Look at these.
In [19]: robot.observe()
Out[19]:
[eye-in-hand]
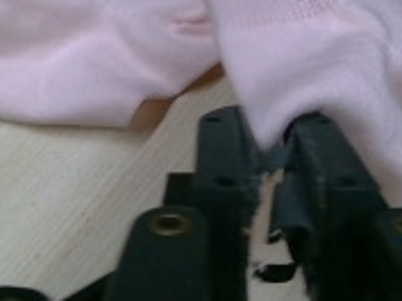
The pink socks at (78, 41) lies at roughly 191 mm from the camera.
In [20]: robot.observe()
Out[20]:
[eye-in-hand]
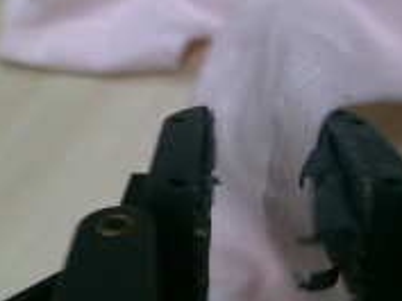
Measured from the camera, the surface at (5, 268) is 186 mm away.
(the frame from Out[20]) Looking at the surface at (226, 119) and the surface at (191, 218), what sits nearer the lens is the surface at (191, 218).
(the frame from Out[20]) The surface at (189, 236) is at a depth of 75 mm.
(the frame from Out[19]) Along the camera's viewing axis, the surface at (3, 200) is 174 mm out.
